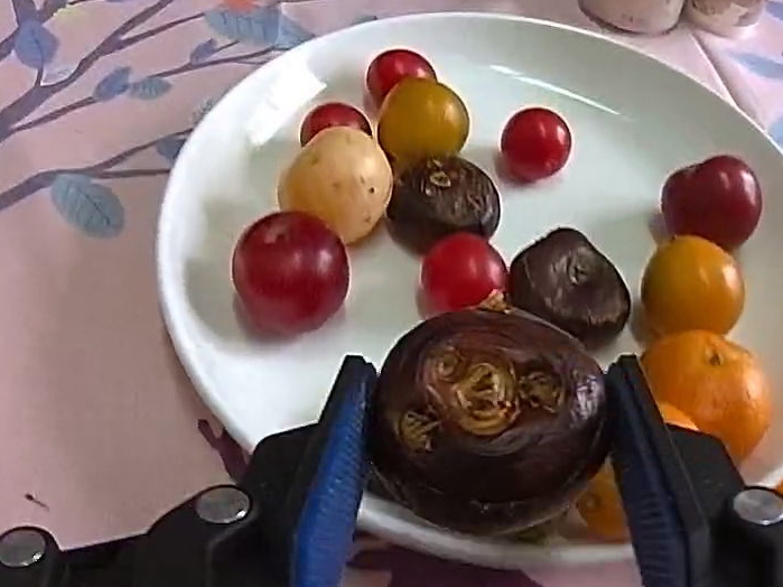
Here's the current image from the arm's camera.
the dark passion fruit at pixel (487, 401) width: 3.7 cm.
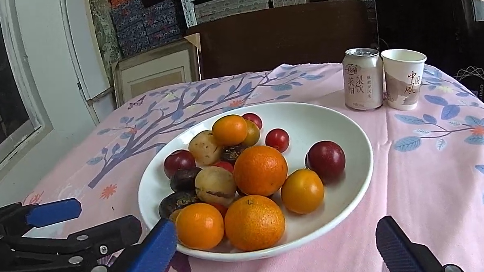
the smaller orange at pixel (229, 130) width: 4.1 cm.
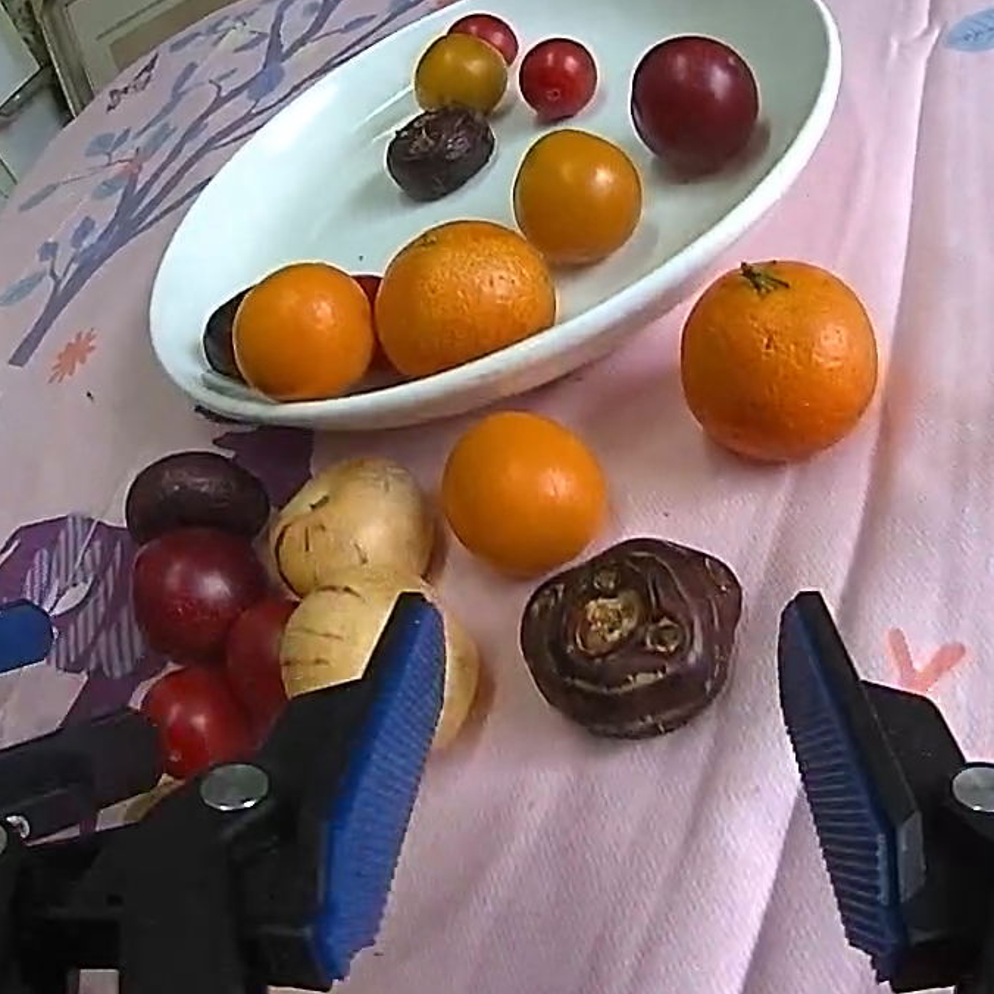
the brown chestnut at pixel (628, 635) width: 4.4 cm.
